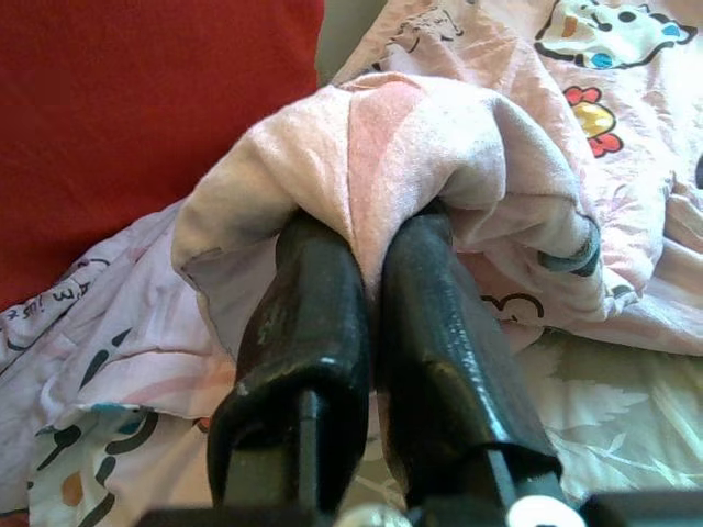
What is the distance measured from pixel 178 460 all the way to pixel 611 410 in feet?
1.088

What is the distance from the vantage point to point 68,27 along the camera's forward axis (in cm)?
31.6

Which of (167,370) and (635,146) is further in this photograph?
(635,146)

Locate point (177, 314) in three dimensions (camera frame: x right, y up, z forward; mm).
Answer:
(-149, -47, 389)

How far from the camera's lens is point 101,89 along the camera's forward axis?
36.2 centimetres

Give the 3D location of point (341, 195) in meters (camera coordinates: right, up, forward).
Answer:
(-0.001, 0.010, 0.070)

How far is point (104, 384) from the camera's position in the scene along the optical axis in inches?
13.42

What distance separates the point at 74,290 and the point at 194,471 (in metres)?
0.216

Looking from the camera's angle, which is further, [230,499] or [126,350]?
[126,350]

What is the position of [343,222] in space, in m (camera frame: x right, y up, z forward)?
(0.000, 0.006, 0.068)

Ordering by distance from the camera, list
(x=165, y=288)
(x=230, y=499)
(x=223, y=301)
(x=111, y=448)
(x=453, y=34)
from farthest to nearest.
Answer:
(x=453, y=34) → (x=165, y=288) → (x=111, y=448) → (x=223, y=301) → (x=230, y=499)

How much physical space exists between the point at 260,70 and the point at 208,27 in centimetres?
10.5

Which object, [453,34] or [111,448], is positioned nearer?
[111,448]

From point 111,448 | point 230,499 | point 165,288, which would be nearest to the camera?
point 230,499

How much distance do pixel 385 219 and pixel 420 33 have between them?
0.694m

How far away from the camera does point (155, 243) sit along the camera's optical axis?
0.443m

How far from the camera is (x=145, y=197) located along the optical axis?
1.581 ft

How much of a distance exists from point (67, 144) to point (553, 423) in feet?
1.480

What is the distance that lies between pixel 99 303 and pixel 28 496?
0.527 feet

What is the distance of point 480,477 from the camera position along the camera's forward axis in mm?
65

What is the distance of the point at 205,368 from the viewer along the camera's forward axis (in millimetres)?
363

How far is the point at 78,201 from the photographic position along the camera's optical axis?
41.5 centimetres

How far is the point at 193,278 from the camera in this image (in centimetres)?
11.2
